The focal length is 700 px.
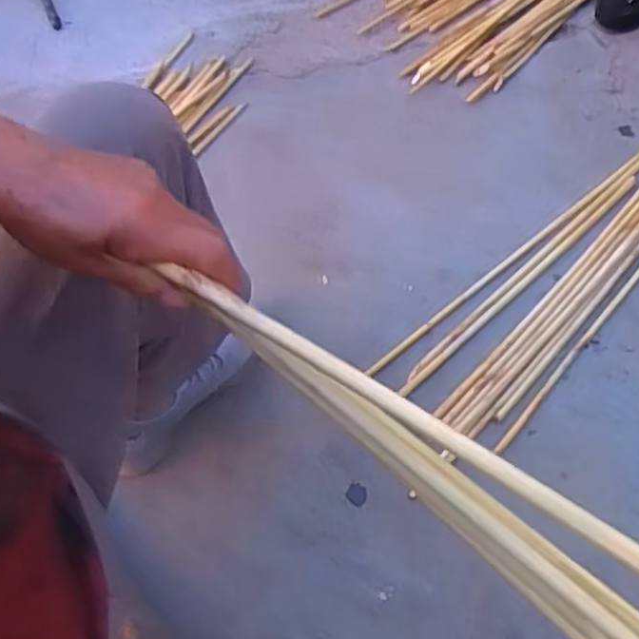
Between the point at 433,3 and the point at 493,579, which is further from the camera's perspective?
the point at 433,3

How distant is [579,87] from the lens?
0.982 metres

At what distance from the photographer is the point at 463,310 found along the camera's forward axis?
84.1cm

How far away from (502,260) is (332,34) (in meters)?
0.453

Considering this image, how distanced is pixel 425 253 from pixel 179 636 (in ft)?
1.681

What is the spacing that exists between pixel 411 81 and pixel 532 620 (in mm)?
719

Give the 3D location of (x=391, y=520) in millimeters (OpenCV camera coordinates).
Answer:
(78, 214, 744)

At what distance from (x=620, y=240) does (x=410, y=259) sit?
268mm

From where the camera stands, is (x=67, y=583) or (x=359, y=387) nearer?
(x=359, y=387)

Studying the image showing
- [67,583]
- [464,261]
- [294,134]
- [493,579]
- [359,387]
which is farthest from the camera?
[294,134]

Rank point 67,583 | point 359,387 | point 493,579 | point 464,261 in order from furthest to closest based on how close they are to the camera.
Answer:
point 464,261
point 493,579
point 67,583
point 359,387

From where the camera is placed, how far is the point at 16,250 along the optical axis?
1.621ft

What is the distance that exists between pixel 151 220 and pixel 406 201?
2.024 ft

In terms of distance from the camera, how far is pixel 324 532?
2.437 feet

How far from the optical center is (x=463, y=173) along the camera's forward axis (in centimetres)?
94.3

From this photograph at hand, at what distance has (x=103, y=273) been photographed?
36.7 centimetres

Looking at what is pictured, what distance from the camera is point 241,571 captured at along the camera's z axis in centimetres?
72.3

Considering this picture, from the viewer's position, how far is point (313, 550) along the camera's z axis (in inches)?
28.97

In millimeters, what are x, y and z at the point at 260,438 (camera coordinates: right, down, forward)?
(-64, 131, 776)

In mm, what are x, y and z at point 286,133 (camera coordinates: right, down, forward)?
(-44, -259, 981)

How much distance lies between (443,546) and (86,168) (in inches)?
21.16

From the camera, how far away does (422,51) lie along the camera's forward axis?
1016 mm

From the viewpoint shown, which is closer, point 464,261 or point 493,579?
point 493,579
